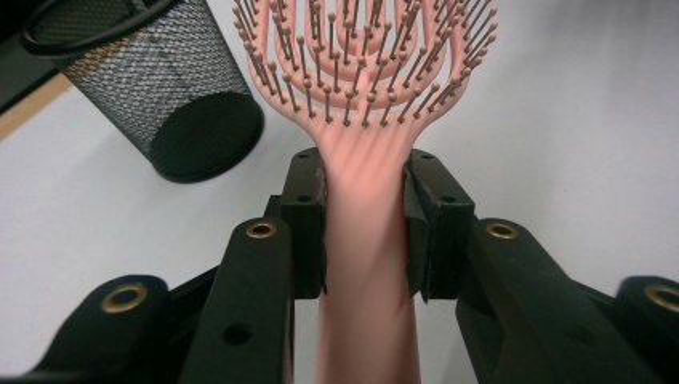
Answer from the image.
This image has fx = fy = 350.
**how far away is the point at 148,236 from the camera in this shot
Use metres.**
Close to 0.203 m.

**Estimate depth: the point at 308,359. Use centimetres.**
The point at 308,359 sits about 14.6 cm away.

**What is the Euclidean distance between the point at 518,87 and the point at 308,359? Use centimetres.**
They're about 19.5 cm apart.

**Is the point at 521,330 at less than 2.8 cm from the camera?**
no

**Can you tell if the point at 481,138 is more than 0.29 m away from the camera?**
no

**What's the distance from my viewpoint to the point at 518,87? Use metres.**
Roughly 0.213 m.

